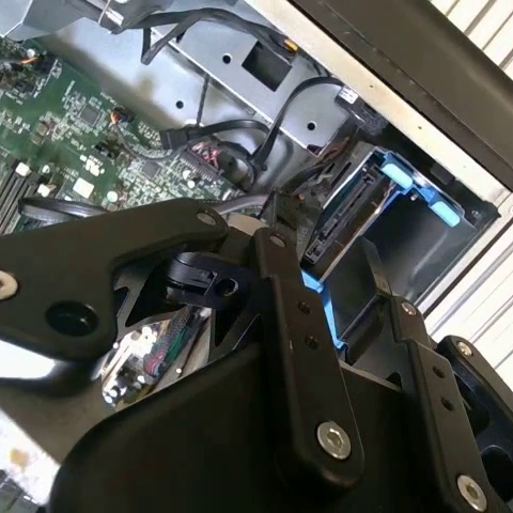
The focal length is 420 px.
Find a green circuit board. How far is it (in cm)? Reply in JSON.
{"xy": [51, 111], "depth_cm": 32.1}
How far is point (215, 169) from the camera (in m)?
0.333
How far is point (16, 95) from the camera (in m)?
0.317
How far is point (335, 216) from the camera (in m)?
0.221
